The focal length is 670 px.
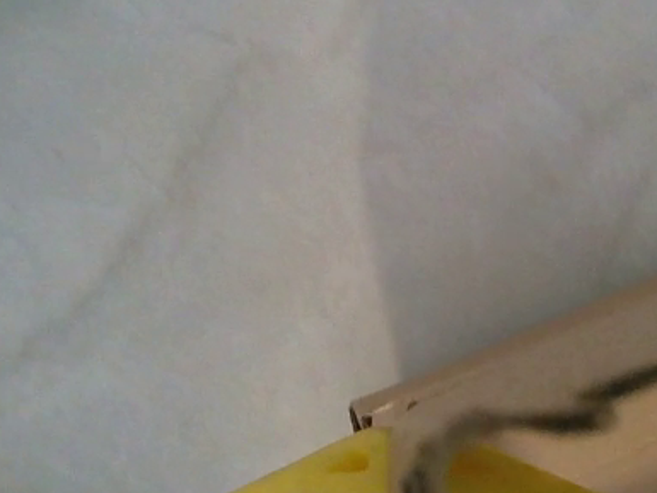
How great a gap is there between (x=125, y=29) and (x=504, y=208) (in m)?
0.165

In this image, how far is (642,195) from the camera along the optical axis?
0.272 meters

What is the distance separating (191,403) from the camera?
256 mm

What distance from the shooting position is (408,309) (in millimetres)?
263

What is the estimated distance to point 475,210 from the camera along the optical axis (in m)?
0.267

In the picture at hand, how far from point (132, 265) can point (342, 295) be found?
0.259 ft

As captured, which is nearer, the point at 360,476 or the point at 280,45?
the point at 360,476

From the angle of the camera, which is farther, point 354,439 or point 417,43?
point 417,43

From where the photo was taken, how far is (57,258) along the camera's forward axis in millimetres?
257

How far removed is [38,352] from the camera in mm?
254

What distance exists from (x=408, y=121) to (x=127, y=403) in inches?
5.93

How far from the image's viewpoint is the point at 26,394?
253mm

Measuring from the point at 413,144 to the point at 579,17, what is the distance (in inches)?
3.72

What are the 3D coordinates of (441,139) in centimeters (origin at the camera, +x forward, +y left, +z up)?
(26.9, -4.6, 4.4)

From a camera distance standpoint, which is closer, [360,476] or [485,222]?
[360,476]

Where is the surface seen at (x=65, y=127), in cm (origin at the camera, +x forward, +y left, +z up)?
(26.1, 9.8, 4.5)

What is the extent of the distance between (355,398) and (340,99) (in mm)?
117

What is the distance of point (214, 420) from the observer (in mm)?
256

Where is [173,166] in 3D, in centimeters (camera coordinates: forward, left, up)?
(26.2, 5.8, 3.1)

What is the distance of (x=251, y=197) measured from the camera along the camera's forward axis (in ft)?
0.862

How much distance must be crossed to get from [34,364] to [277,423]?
89 millimetres
